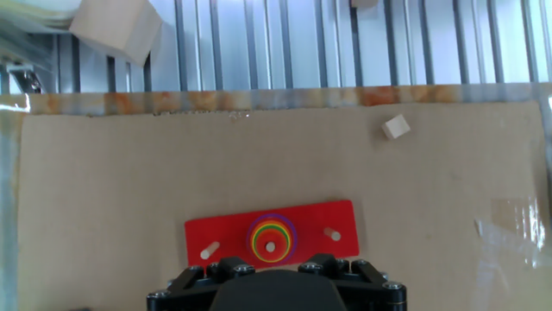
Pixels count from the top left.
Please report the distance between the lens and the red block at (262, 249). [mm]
363 mm

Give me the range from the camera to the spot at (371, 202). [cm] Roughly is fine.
43 cm

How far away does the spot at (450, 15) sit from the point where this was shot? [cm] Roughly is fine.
46 cm

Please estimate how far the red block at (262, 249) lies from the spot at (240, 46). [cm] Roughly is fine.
23 cm

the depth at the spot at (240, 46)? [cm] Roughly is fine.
45 cm

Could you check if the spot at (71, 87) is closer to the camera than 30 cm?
no

